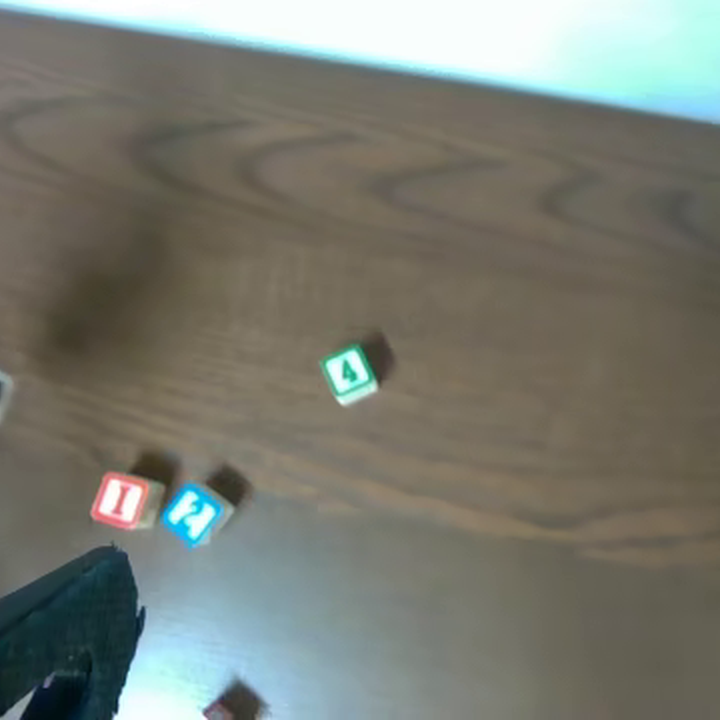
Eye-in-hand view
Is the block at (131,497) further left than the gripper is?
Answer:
Yep.
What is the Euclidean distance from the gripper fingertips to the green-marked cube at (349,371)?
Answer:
355 mm.
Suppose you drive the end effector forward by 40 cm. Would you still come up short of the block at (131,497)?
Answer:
Nope.
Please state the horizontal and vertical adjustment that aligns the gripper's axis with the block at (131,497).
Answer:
205 mm left, 187 mm down.
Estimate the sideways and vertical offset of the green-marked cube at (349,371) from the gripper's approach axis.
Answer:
66 mm left, 121 mm down.
